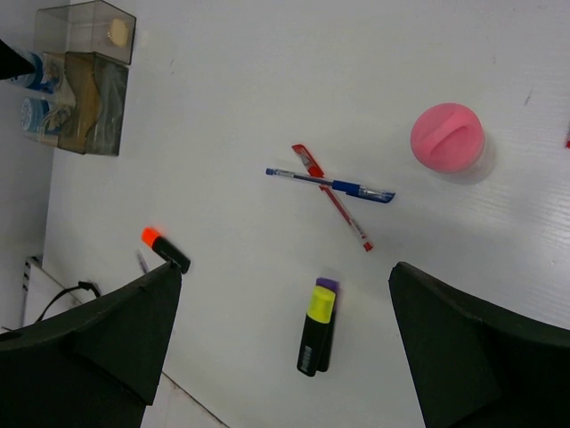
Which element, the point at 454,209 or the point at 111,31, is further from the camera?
the point at 111,31

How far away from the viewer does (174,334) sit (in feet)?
1.80

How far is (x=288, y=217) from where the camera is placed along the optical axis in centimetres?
42.4

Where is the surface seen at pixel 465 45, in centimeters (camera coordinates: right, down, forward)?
(15.8, -15.6, 31.5)

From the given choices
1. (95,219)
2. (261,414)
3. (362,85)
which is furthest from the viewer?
(95,219)

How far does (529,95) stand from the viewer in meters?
0.29

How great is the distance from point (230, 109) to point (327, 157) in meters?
0.16

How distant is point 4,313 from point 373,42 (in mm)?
999

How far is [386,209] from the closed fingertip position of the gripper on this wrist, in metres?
0.23

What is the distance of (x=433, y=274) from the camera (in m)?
0.34

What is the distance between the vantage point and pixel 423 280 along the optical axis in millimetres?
118

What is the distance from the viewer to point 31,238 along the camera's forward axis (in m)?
0.84

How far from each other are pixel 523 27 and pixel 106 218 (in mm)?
662

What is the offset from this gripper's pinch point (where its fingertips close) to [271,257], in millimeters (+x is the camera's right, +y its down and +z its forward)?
(-23, 27, 291)

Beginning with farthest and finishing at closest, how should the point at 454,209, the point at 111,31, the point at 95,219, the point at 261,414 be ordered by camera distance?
the point at 95,219 → the point at 111,31 → the point at 261,414 → the point at 454,209

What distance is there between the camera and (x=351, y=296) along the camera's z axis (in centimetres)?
38.3

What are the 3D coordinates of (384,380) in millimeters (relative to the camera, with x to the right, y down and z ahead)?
(97, 170, 365)

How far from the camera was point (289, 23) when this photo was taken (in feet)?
1.37

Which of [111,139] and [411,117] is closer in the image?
[411,117]

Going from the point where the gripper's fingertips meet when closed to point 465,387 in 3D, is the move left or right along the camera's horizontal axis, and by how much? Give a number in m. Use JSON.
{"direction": "right", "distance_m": 0.046}

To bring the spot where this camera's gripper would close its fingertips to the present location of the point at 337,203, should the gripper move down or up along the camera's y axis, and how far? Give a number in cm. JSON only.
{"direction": "up", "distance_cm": 3.8}

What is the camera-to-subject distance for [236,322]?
0.47 m

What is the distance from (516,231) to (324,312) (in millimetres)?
194

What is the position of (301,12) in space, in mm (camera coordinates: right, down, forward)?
(12, -240, 407)

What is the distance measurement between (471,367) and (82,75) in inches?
26.68

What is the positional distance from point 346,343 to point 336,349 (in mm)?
15
